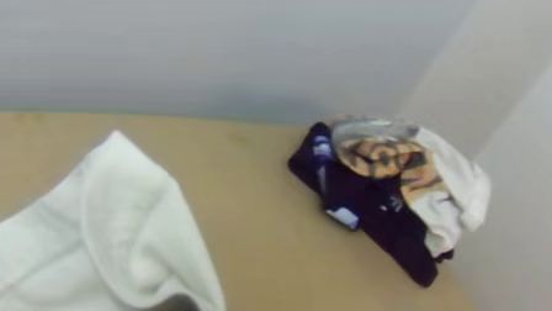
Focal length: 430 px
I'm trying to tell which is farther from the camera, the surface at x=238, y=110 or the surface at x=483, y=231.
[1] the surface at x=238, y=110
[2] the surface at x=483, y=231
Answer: [2] the surface at x=483, y=231
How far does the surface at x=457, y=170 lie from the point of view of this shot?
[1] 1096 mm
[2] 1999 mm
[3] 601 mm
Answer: [3] 601 mm
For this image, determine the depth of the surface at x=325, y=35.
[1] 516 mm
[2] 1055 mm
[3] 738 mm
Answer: [3] 738 mm
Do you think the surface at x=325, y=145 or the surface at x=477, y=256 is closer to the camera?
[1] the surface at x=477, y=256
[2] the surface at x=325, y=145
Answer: [2] the surface at x=325, y=145
